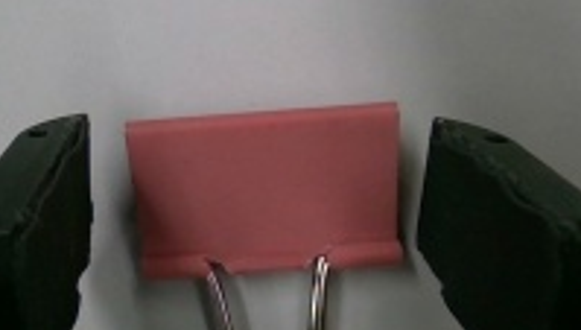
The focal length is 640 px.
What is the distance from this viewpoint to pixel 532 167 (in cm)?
8.1

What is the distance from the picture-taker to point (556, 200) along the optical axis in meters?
0.074

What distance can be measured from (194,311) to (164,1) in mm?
58

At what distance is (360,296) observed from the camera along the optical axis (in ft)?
0.365

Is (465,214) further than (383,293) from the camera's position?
No

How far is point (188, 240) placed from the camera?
10.7cm

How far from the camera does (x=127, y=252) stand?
11.0cm

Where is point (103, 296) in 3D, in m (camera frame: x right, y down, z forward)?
(-0.032, 0.023, 0.108)

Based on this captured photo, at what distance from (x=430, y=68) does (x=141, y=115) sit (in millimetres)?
54

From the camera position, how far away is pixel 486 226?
3.15 inches

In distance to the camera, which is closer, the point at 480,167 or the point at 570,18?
the point at 480,167

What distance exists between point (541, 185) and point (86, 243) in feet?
0.199

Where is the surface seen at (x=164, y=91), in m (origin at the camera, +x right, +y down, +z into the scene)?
(-0.024, -0.014, 0.116)

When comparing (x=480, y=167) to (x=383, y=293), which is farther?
(x=383, y=293)

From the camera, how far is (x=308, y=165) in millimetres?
105

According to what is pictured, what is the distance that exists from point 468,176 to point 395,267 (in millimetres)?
34

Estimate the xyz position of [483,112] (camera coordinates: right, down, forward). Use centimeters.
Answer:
(3.4, -1.0, 11.9)

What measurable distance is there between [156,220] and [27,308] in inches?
1.66

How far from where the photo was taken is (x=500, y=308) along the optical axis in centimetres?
7.8

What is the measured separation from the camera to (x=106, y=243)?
110mm

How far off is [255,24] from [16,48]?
4.7 centimetres
